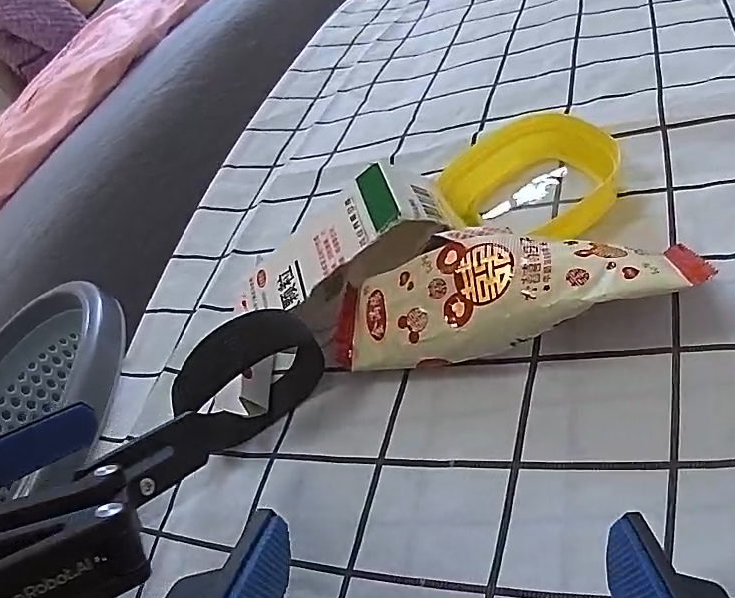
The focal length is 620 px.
(1) Tell me the distance from the camera to the spot at (12, 434). Say it as you would aloud.
Solution: two hundred four millimetres
(2) Please report the distance between the lens and the spot at (97, 0). Say it as you would aloud.
Solution: one thousand eight hundred eleven millimetres
(3) Which is closer: the spot at (695, 40), the spot at (342, 550)?
Solution: the spot at (342, 550)
(4) What's the distance to the spot at (733, 102) from the camera position? Say it as you would aloud.
Solution: two hundred twenty-two millimetres
